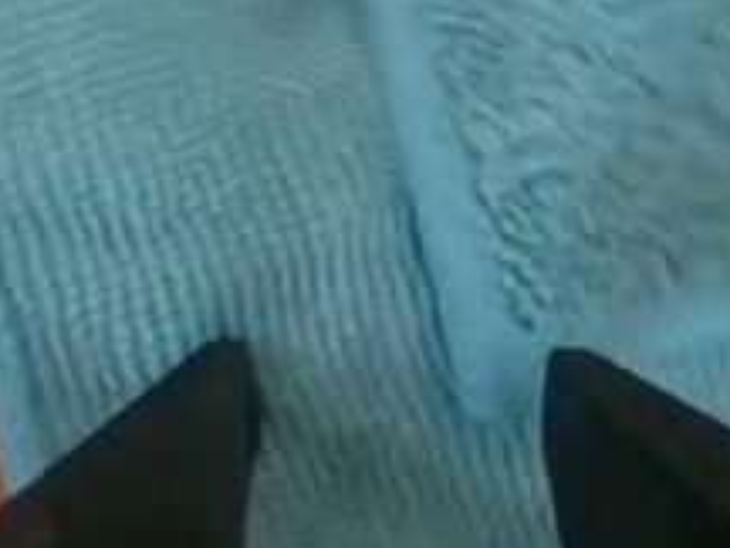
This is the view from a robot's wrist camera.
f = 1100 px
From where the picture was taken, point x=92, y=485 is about 7.2 cm away.
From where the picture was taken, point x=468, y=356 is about 11.1 cm away.
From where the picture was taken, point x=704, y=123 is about 11.7 cm away.
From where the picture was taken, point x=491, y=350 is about 11.2 cm away.
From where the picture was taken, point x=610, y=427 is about 9.0 cm away.
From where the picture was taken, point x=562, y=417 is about 9.8 cm away.
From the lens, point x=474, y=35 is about 11.5 cm away.
